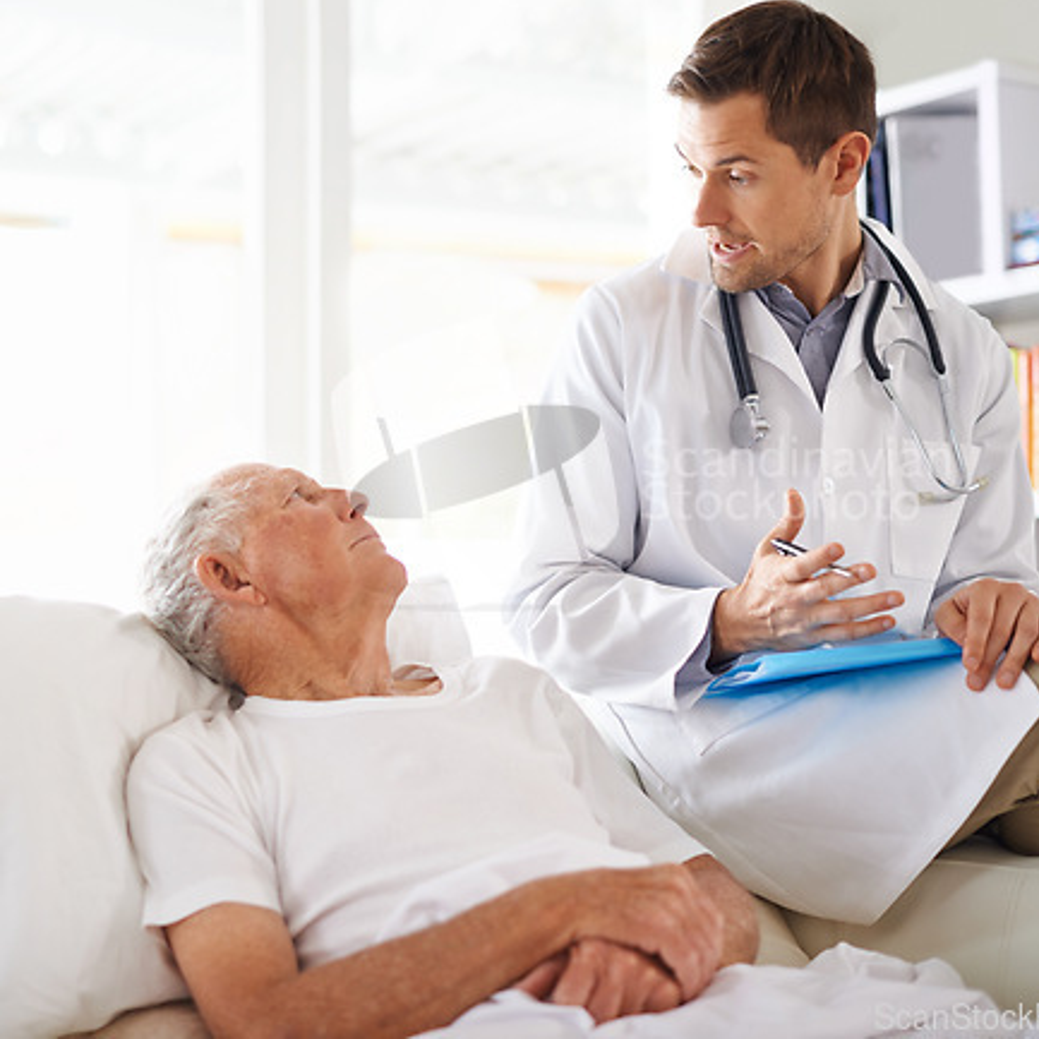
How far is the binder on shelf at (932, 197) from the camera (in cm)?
283.8
